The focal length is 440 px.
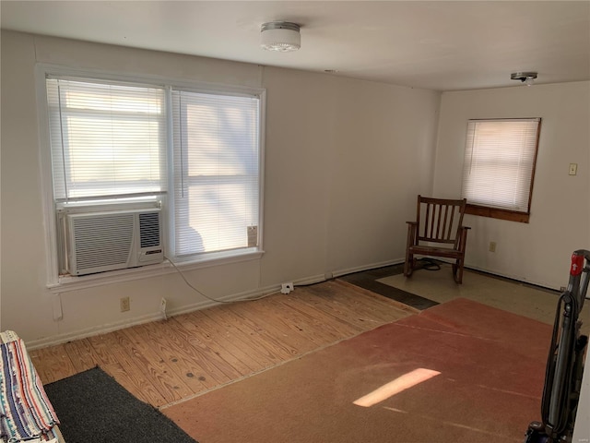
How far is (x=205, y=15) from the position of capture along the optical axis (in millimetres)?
2139

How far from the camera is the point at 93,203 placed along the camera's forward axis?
3.03 metres

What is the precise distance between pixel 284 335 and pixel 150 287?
3.62ft

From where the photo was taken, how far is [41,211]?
285cm

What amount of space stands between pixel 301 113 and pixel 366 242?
5.54 ft

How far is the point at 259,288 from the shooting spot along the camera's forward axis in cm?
407

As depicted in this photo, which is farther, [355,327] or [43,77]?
[355,327]

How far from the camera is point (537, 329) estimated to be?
11.4 feet

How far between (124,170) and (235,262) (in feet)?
4.06

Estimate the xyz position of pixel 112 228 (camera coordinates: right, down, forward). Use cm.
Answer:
(-129, 5, 308)

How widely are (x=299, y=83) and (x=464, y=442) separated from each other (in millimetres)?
3047

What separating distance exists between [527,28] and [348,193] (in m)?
2.56

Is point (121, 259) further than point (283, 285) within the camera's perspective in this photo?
No

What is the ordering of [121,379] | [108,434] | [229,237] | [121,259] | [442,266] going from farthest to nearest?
[442,266], [229,237], [121,259], [121,379], [108,434]

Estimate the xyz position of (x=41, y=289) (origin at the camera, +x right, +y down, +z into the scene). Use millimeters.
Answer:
(-1692, 451, 2914)

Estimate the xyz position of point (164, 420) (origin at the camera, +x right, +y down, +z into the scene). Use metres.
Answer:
(-0.67, 1.02, 2.26)

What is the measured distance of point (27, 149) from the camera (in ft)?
8.99

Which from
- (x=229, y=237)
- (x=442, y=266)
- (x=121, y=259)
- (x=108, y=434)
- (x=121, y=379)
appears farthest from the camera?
(x=442, y=266)

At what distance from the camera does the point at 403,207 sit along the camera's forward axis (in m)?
5.21

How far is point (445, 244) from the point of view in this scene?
525cm

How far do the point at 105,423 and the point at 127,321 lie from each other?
117cm

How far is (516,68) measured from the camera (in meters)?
3.45

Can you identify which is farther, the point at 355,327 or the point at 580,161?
the point at 580,161
